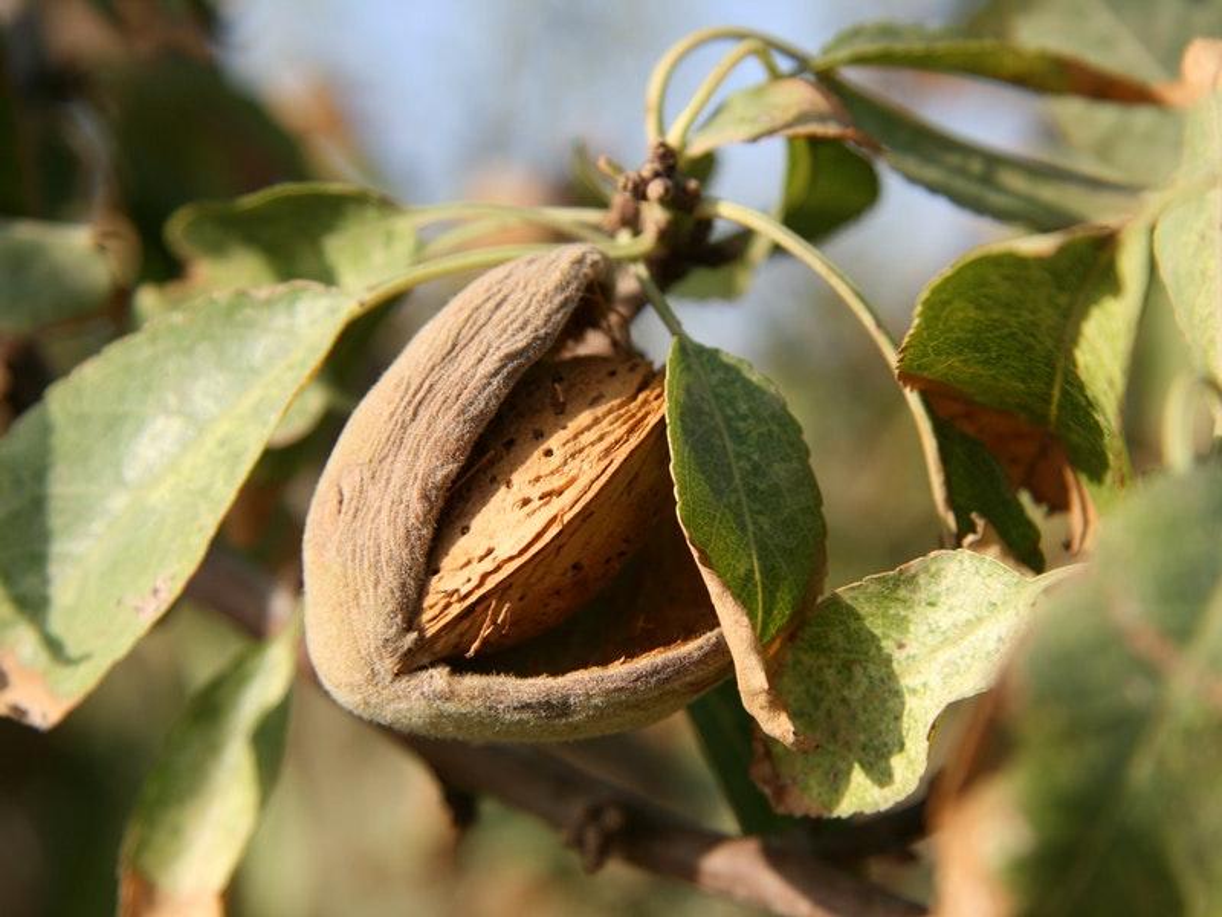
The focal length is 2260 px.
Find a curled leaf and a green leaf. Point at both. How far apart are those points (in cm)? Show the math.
Curled leaf: at (1036, 358), depth ≈ 18.5 cm
Green leaf: at (743, 503), depth ≈ 17.5 cm
Difference across the image ≈ 2.7 cm
Depth difference = 18.5 − 17.5 = 1.0 cm
Total distance = √(difference across the image² + depth difference²) = √(2.7² + 1.0²) = 2.9 cm
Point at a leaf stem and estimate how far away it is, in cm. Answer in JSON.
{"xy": [863, 320], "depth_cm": 19.0}
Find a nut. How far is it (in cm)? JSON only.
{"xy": [506, 529], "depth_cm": 17.7}
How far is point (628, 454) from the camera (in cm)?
17.9
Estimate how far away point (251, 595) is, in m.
0.24
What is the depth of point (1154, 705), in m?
0.14
